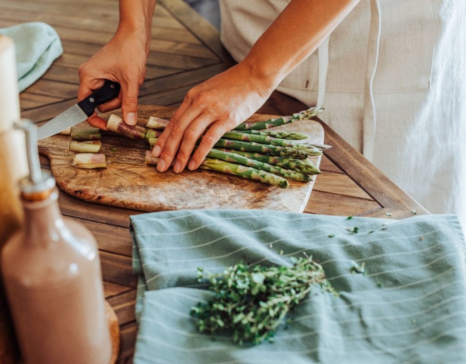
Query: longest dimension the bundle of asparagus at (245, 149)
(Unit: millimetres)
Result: 221 millimetres.
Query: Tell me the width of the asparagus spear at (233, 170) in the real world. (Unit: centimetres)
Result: Looks like 1.1 centimetres.
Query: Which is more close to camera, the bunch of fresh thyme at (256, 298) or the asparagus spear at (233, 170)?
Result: That's the bunch of fresh thyme.
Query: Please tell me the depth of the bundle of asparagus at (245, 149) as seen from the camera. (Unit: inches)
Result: It's roughly 31.2 inches from the lens.
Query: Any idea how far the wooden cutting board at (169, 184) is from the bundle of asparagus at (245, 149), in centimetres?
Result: About 9.3 centimetres.
